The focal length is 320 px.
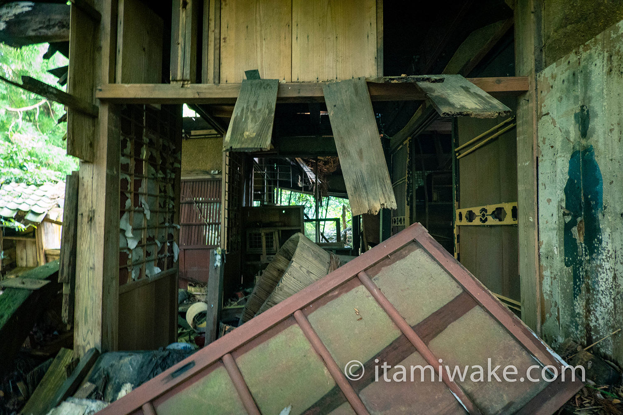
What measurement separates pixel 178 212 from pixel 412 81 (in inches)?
143

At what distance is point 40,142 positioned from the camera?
12336 millimetres

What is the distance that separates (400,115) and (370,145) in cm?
381

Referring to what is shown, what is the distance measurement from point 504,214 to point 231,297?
555 centimetres

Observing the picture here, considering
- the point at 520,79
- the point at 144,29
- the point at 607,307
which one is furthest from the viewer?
the point at 144,29

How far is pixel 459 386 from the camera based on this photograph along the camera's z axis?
1.73 meters

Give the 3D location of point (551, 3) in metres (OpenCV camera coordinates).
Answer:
(2.13, -1.81, 2.83)

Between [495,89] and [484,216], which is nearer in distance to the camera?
[495,89]

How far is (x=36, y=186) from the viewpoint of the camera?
7.54 m

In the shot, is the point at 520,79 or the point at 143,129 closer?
the point at 520,79

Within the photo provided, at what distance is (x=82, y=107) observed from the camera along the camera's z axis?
302 cm

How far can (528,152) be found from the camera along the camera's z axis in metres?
2.99

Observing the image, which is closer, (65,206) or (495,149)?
(65,206)

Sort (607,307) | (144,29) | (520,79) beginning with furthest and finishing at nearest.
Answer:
(144,29) → (520,79) → (607,307)

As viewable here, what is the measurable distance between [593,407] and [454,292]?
1.29 meters

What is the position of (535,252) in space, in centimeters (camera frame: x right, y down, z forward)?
(204, 41, 290)

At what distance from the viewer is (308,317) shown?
2.03m

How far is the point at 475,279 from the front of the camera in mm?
2088

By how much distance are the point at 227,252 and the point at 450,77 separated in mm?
5234

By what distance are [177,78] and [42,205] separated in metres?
5.45

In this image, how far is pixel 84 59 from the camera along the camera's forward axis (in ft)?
10.3

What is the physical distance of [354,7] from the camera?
338 cm

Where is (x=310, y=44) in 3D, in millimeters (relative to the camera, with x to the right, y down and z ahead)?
(-7, -1734, 3393)
